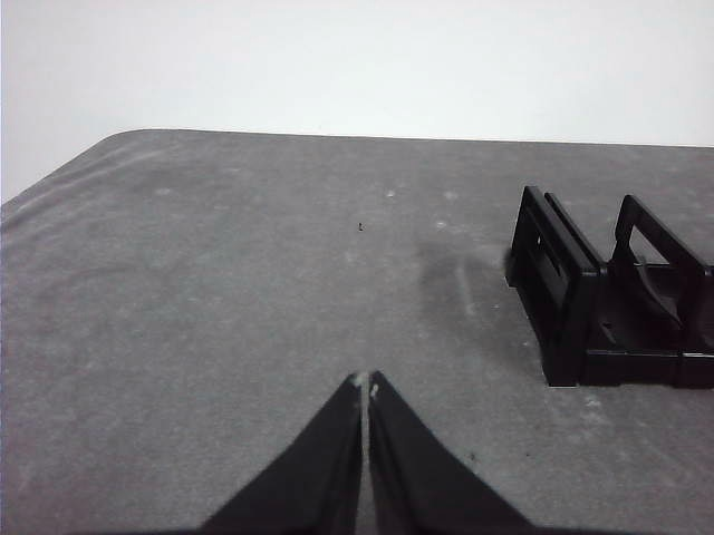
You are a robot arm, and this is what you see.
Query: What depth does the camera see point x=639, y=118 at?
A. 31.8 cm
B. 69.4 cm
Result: B.
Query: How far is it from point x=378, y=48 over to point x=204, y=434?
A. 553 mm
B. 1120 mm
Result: A.
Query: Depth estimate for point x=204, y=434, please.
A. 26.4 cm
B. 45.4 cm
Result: A.
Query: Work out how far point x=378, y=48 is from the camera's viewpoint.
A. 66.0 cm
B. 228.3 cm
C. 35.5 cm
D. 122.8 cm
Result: A.
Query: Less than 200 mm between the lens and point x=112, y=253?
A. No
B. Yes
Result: A.
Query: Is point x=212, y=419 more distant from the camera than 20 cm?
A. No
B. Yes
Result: B.
